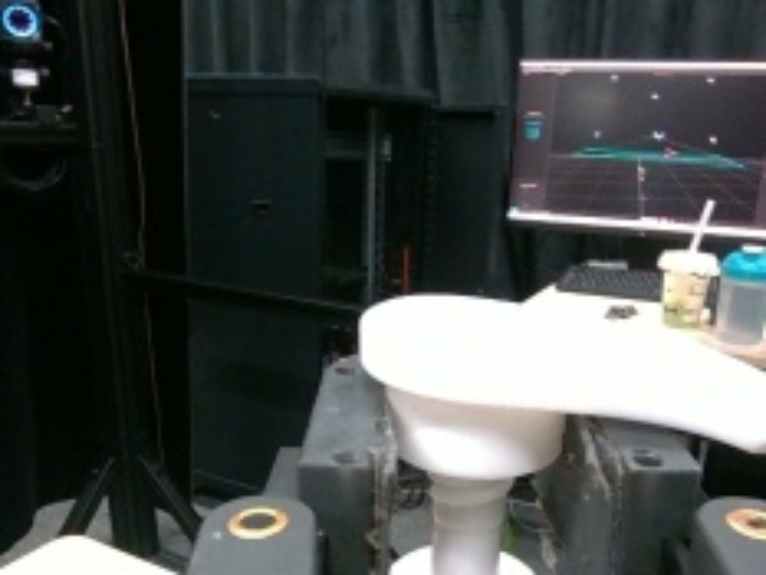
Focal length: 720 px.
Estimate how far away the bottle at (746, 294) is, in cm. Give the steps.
Actual size ~ 16.2 cm
Edges: (740, 344), (752, 247)
Size in pixels = sqrt((752 - 740)**2 + (344 - 247)**2) = 98 px
Depth = focal length * actual size / size in pixels = 720 * 16.2 / 98 = 119.0 cm
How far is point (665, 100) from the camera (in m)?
1.45
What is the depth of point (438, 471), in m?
0.09
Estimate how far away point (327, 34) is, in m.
2.20
